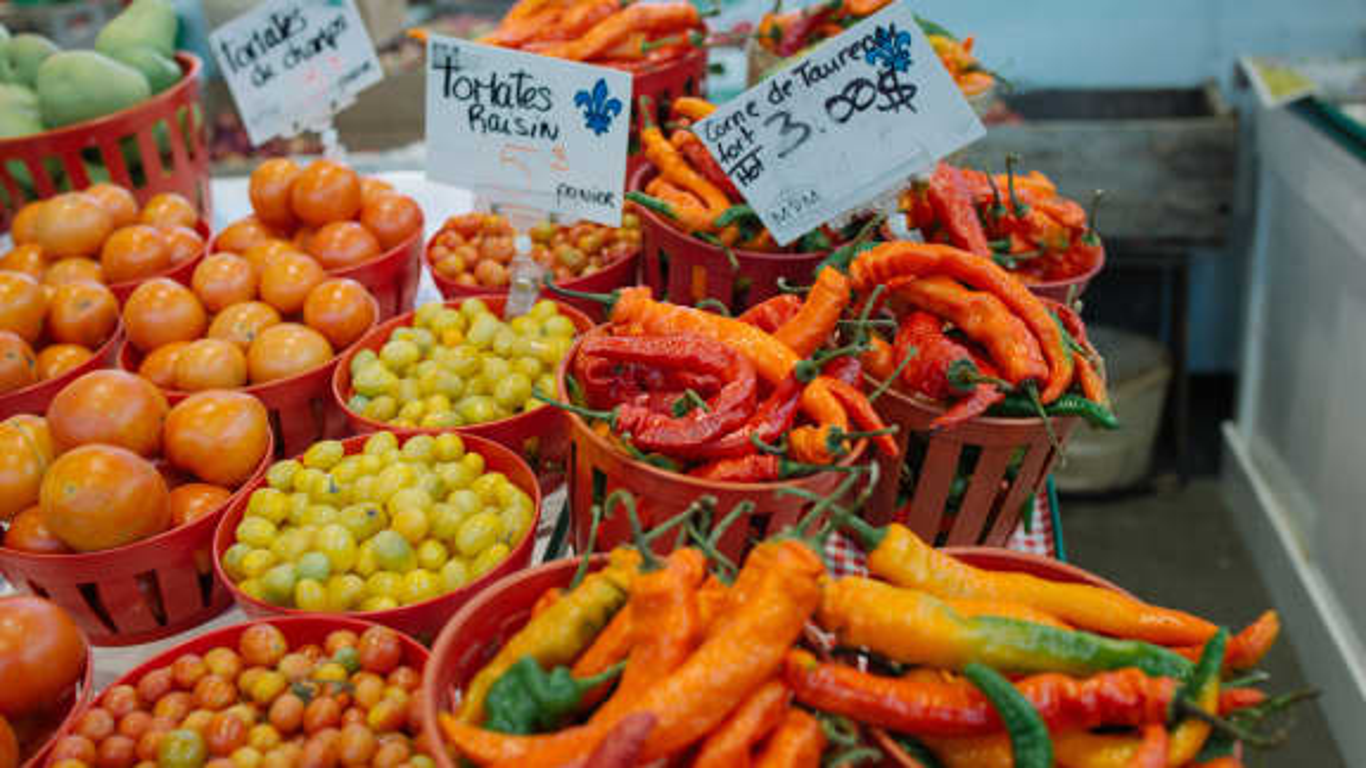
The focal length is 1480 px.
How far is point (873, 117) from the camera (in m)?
0.782
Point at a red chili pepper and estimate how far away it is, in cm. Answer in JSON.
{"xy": [971, 702], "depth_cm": 56.7}
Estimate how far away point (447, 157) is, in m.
0.900
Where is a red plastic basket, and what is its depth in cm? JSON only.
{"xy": [411, 612], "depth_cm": 67.9}
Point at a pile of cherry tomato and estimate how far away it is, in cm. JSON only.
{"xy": [549, 247], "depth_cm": 97.5}
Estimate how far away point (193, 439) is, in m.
0.754
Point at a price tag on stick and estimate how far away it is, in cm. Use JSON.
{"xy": [527, 129], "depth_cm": 87.1}
